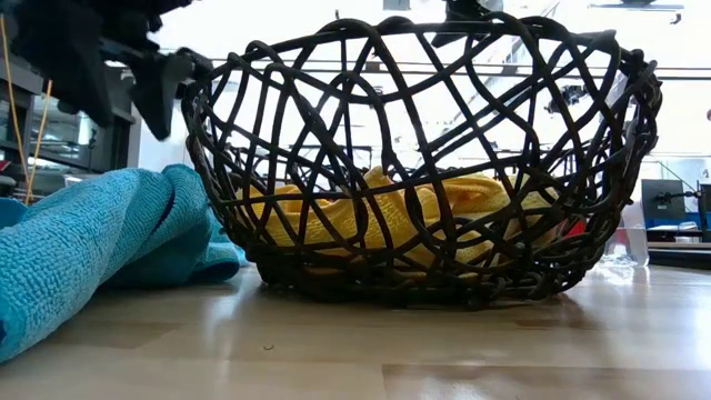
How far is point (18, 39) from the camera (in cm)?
23.8
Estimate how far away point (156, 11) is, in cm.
29.8
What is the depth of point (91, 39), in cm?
24.9
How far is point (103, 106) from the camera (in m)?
0.25
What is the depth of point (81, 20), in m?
0.24
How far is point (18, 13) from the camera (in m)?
0.24
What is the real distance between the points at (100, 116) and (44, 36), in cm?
6.2
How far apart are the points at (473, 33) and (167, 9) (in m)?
0.32
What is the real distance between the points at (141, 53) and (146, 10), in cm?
3.5
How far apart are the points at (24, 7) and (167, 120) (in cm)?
10.4
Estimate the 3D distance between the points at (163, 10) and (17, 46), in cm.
10.3
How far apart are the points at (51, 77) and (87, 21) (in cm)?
4.7
